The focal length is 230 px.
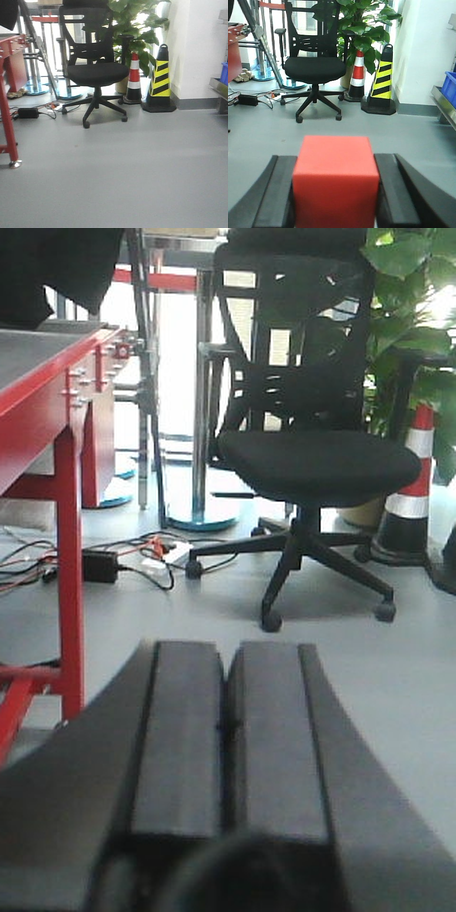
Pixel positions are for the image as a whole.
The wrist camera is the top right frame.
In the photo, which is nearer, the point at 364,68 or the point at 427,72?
the point at 427,72

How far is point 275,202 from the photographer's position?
0.249 feet

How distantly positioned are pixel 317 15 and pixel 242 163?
1.422 m

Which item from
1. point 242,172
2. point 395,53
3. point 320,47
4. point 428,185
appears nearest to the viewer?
point 428,185

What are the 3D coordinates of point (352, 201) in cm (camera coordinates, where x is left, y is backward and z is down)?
(-0.4, -8.8, 3.2)

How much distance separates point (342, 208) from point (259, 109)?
2213mm

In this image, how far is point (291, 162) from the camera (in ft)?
0.305

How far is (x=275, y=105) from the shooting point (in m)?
2.230

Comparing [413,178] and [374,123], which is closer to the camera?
[413,178]

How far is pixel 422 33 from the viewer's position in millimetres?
1867

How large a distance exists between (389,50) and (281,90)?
3.948ft

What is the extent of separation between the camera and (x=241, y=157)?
1.578 meters

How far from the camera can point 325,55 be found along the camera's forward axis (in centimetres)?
222.8

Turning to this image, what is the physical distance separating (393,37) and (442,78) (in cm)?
81.3

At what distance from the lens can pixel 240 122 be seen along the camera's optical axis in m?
1.948

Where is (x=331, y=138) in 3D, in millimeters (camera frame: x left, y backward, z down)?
(5, -104, 11)

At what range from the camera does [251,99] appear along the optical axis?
2188 millimetres
